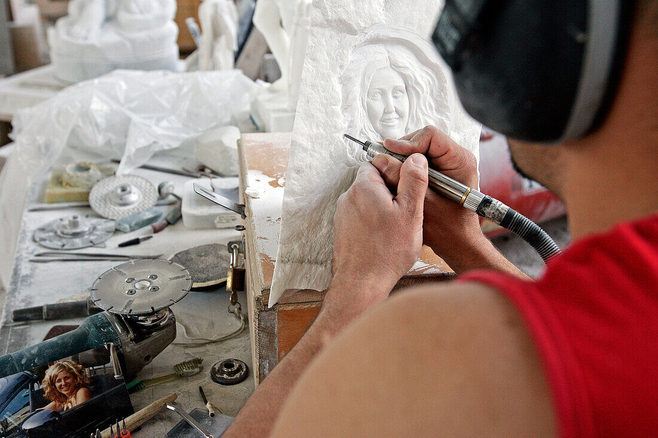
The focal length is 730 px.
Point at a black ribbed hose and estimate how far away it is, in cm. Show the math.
Position in the image: (530, 234)
Edges: (505, 214), (557, 254)
Size in pixels = √((557 − 505)² + (254 − 214)²) = 66 px
Physical size ≈ 7.0 cm
Depth = focal length × physical size / size in pixels = 730 × 7.0 / 66 = 77.4 cm
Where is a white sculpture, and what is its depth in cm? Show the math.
Position in the image: (361, 105)
Edges: (274, 302), (408, 0)
Size in pixels = √((408 − 274)² + (302 − 0)²) = 330 px
Physical size ≈ 39.0 cm
Depth = focal length × physical size / size in pixels = 730 × 39.0 / 330 = 86.3 cm
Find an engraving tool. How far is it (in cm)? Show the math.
Position in the image: (479, 203)
Edges: (344, 134), (558, 248)
Size in pixels = √((558 − 344)² + (248 − 134)²) = 242 px
Physical size ≈ 25.8 cm
Depth = focal length × physical size / size in pixels = 730 × 25.8 / 242 = 77.8 cm
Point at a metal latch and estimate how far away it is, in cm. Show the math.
Position in the image: (235, 268)
Edges: (234, 304), (237, 240)
Size in pixels = √((237 − 234)² + (304 − 240)²) = 64 px
Physical size ≈ 8.9 cm
Depth = focal length × physical size / size in pixels = 730 × 8.9 / 64 = 101.5 cm
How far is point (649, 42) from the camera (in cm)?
49.5
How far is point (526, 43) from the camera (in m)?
0.516
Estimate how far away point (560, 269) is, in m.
0.489
